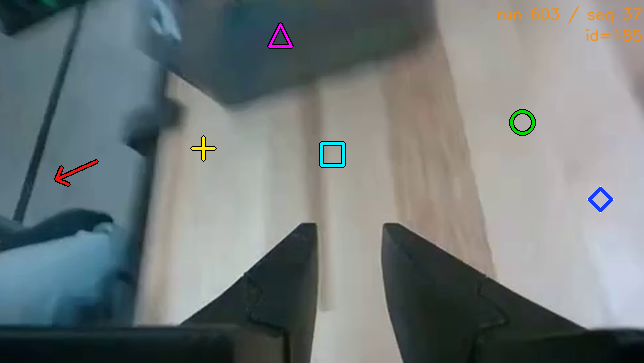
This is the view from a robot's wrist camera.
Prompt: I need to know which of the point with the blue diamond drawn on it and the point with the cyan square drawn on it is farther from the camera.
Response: point with the cyan square drawn on it

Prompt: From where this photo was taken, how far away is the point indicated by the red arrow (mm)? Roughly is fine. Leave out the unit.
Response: 1658

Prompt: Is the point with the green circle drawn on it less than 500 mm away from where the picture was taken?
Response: yes

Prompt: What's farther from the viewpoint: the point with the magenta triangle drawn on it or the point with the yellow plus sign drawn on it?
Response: point with the yellow plus sign drawn on it

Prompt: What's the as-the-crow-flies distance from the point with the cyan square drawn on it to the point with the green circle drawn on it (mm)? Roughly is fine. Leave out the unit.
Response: 116

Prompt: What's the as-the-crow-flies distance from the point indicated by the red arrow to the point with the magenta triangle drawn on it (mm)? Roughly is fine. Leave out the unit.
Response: 1720

